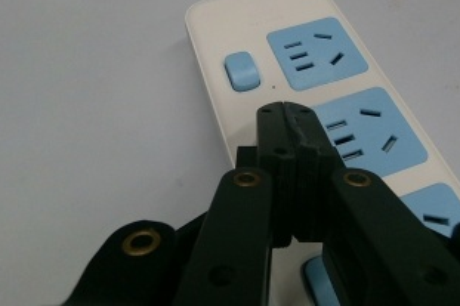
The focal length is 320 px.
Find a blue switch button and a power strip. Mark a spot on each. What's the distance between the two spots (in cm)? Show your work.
Blue switch button: at (241, 70), depth ≈ 13.0 cm
Power strip: at (280, 51), depth ≈ 13.7 cm
Offset in the image plane ≈ 1.9 cm
Depth offset = 13.7 - 13.0 = 0.7 cm
Distance = √(offset in the image plane² + depth offset²) = √(1.9² + 0.7²) = 2.0 cm
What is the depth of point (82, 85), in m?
0.17
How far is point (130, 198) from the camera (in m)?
0.14
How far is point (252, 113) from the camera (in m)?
0.12
